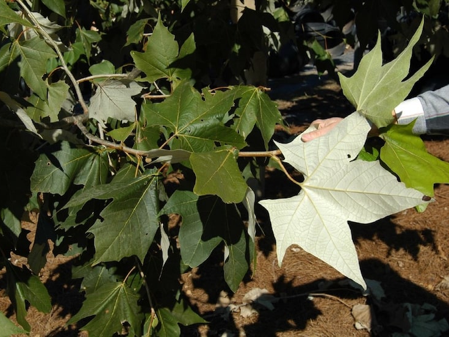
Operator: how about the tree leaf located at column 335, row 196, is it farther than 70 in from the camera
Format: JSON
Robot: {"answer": false}
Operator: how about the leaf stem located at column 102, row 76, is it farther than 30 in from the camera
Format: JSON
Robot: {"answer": true}
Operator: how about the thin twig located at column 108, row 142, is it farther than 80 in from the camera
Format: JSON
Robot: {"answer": false}
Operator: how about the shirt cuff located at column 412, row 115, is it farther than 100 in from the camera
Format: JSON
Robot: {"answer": false}
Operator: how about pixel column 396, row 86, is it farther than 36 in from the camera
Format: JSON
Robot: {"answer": true}
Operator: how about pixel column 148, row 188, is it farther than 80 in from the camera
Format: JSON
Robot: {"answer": false}
